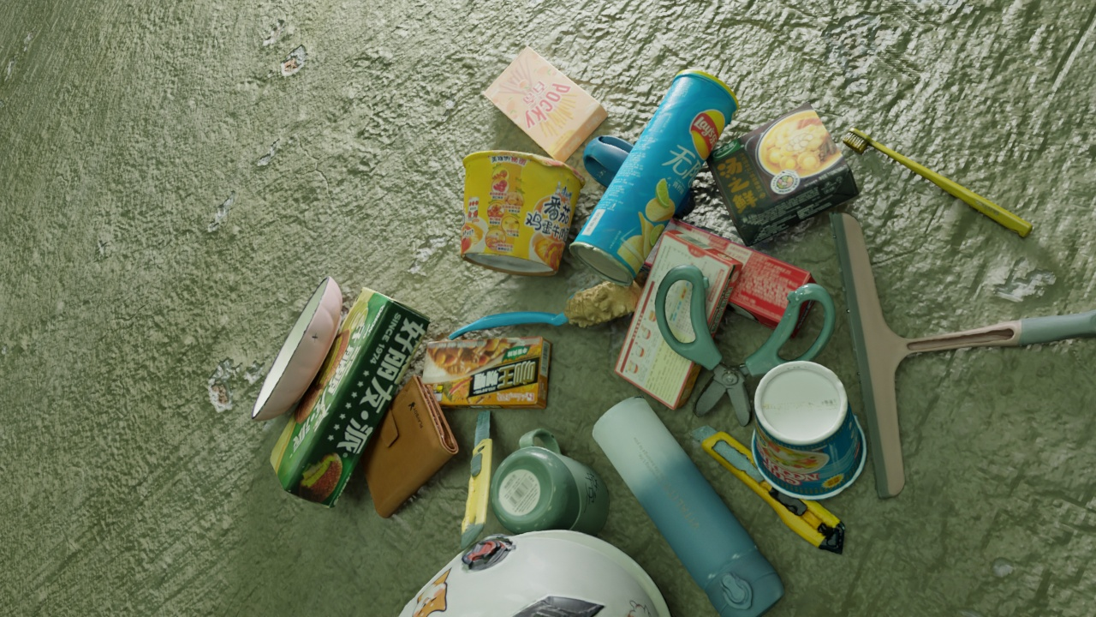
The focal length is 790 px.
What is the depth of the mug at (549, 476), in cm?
75.6
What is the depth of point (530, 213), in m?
0.810
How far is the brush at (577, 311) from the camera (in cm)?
84.7
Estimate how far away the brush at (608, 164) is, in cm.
84.4
